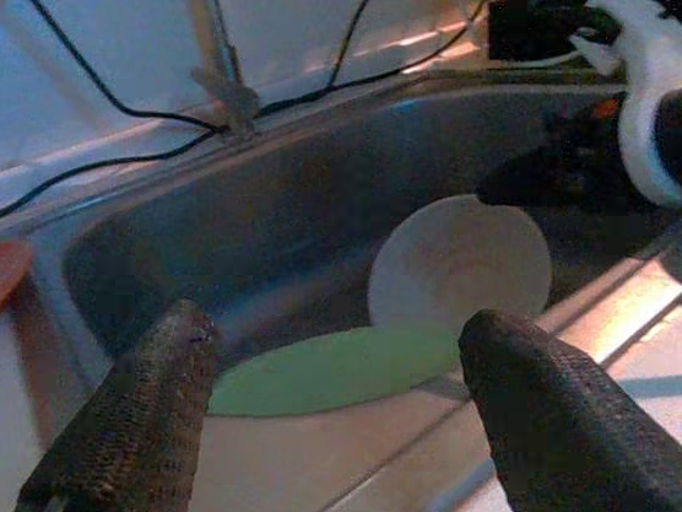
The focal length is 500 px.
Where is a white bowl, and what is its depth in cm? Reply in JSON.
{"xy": [465, 257], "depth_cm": 34.9}
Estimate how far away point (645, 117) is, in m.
0.220
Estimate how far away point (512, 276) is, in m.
0.322
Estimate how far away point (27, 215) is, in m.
0.430
